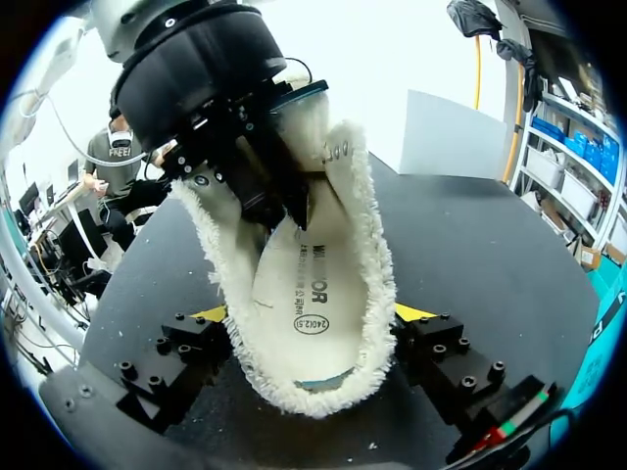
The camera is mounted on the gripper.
<question>Please identify which of point (311, 216) and the insole at pixel (299, 294) is nearest the camera. Return JSON.</question>
<answer>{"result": "insole at pixel (299, 294)"}</answer>
<question>How far into the scene is the shoe at pixel (367, 255), counting from the camera (cm)? Return JSON.</question>
<answer>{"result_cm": 9.3}</answer>
<question>Need to know if point (405, 119) is further from the camera than point (367, 251). Return JSON.</question>
<answer>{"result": true}</answer>
<question>which is nearer, point (175, 158) or point (442, 282)
Return JSON.</question>
<answer>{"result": "point (175, 158)"}</answer>
<question>Which has the larger depth value, point (154, 286) or point (364, 95)? Return JSON.</question>
<answer>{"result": "point (364, 95)"}</answer>
